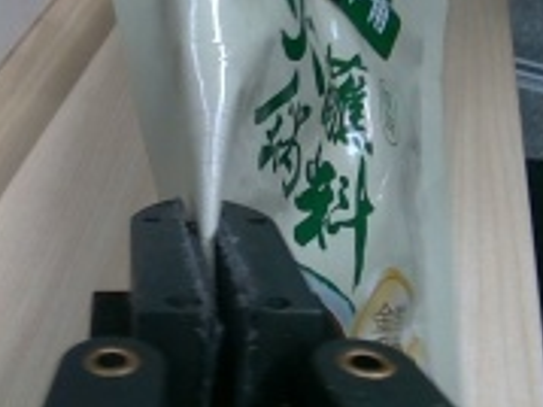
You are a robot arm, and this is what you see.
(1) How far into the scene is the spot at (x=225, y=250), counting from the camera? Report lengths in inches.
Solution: About 3.6in
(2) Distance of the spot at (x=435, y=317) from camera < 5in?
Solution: No
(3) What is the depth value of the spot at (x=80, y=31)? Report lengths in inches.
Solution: About 10.6in
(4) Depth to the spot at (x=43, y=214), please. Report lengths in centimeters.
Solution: About 20.8cm
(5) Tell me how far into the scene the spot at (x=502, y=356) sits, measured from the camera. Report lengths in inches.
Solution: About 8.4in
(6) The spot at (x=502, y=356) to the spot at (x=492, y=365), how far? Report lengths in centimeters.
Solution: About 0.5cm
